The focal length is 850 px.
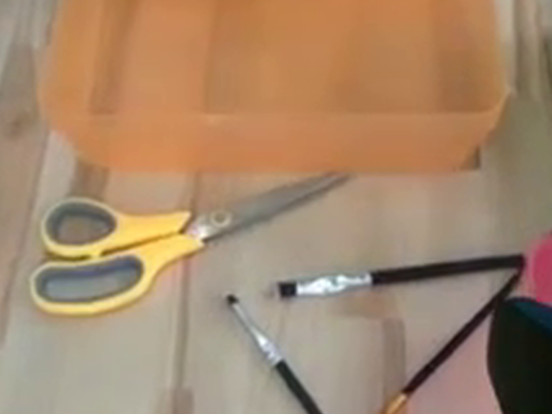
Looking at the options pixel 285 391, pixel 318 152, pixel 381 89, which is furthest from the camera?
pixel 381 89

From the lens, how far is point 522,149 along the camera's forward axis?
20.52 inches

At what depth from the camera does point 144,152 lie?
19.64 inches

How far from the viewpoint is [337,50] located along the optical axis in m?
0.561

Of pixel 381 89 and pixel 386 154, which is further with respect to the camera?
pixel 381 89

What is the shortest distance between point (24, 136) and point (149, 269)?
133 mm

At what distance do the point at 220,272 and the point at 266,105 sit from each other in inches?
4.63

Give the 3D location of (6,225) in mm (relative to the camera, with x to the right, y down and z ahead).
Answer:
(-164, 11, 502)

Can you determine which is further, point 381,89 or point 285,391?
point 381,89

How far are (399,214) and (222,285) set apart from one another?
0.359 feet

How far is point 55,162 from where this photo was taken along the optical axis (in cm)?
52.3

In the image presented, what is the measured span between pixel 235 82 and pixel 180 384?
0.661 ft

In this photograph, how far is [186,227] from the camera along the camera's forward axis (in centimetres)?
49.5

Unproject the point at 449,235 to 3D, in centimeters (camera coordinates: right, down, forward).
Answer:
(9.5, 1.6, 49.5)

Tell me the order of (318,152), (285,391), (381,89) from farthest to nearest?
(381,89), (318,152), (285,391)

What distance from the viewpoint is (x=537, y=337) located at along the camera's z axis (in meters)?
0.102

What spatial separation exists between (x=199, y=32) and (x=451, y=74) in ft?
0.542

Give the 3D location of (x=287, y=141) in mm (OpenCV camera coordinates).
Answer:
(5, -37, 484)

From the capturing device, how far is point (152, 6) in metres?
0.585

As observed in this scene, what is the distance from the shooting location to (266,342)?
1.515 ft

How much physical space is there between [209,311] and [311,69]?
17.7cm

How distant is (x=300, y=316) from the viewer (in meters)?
0.472
